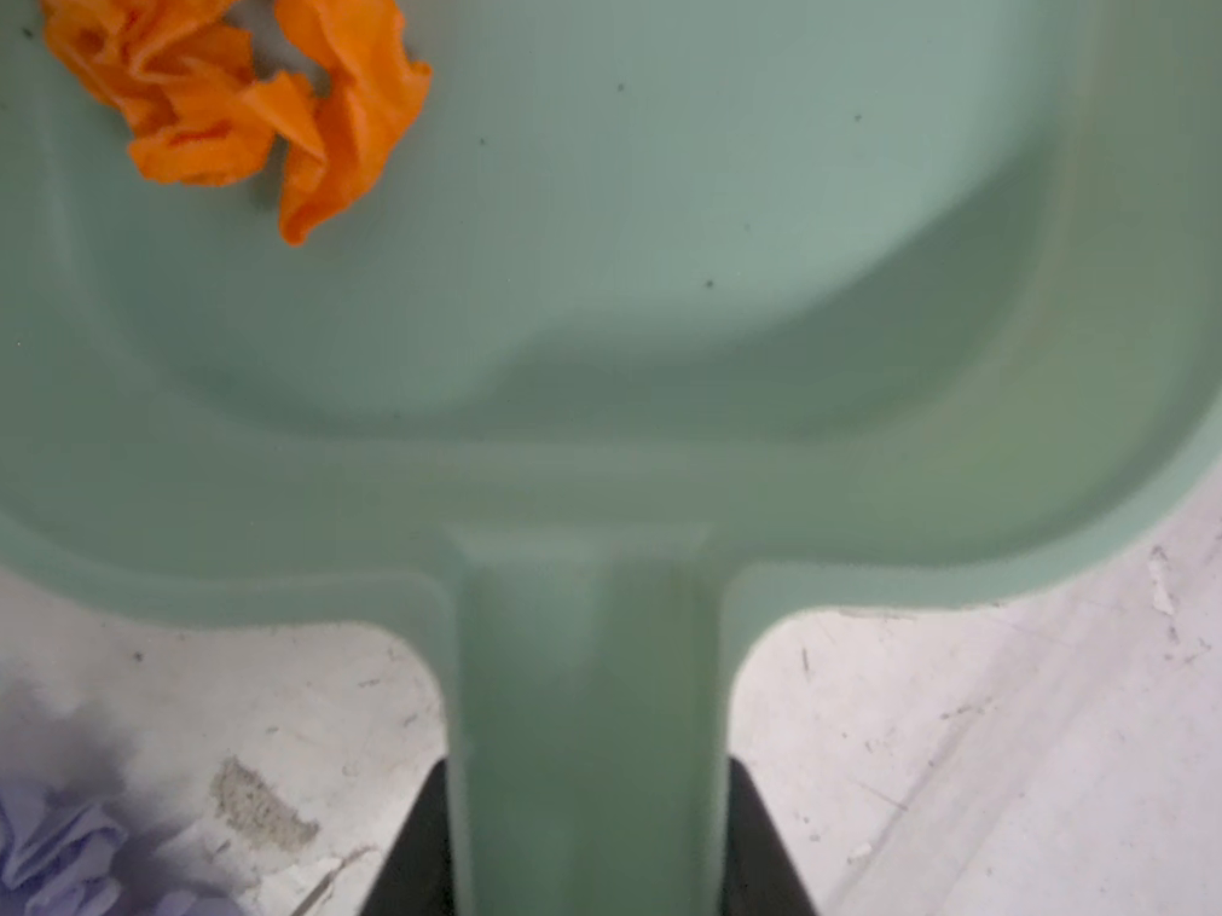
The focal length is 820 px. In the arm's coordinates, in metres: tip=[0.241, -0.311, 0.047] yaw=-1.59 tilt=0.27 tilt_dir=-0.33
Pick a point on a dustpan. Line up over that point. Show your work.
Dustpan: at (794, 303)
Going straight down, the gripper lands at: (585, 818)
Offset right in the picture ≈ 0.028 m
Offset up in the picture ≈ 0.053 m
Picture right, in the arm's axes = (cos(yaw), sin(yaw)) = (cos(-1.59), sin(-1.59)) = (-0.019, -1.000)
Picture up, in the arm's axes = (-sin(yaw), cos(yaw)) = (1.000, -0.019)
Move = offset right · picture right + offset up · picture up = 0.028 · (-0.019, -1.000) + 0.053 · (1.000, -0.019) = (0.052, -0.029) m
Goal = tip + move = (0.241, -0.311) + (0.052, -0.029) = (0.293, -0.340) m
Length of the move = √(0.052² + (-0.029)²) = 0.060 m
Lined up before the move (within 0.02 m)? 0.060 ≥ 0.02, so no
